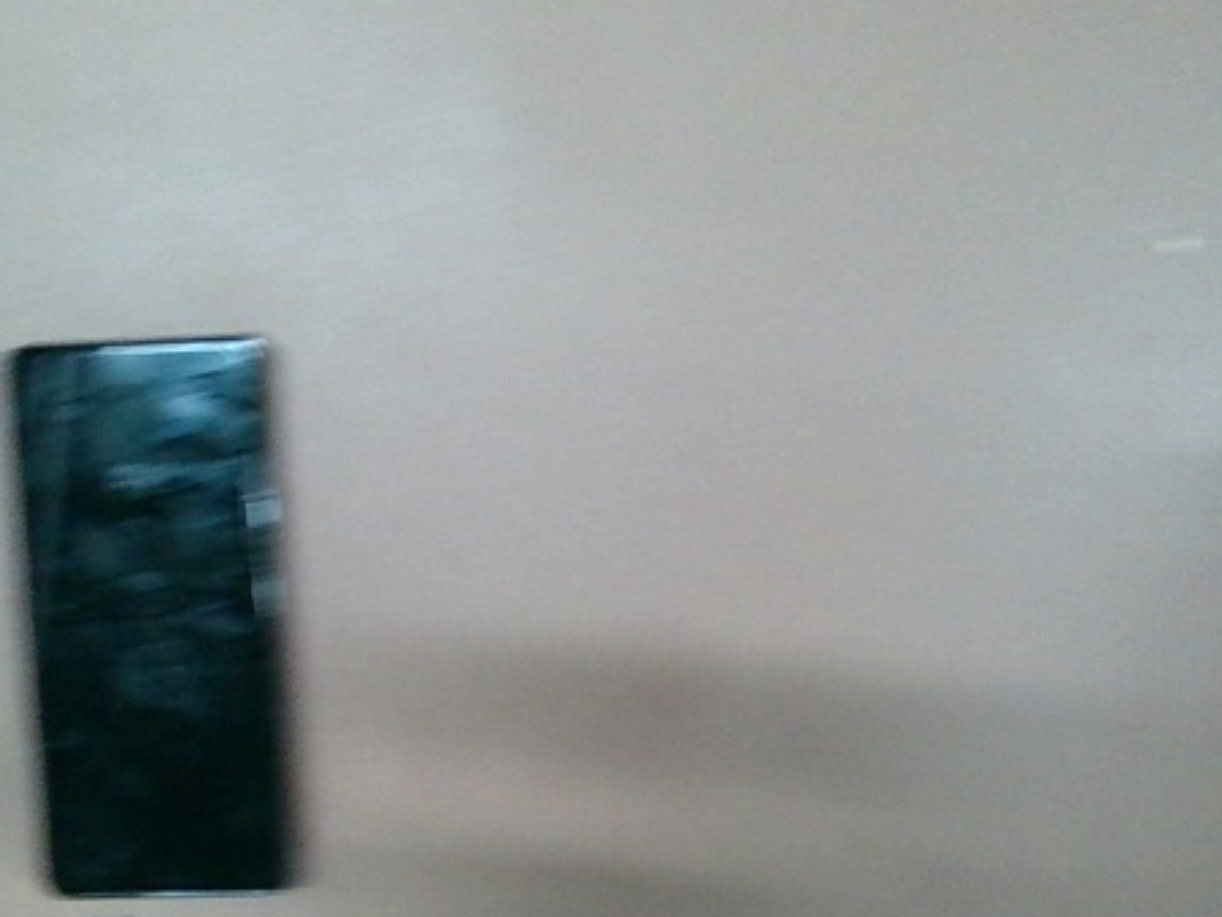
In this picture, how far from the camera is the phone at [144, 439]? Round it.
Roughly 30cm
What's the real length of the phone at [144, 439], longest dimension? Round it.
Roughly 16cm
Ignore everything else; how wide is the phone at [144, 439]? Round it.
Roughly 7cm
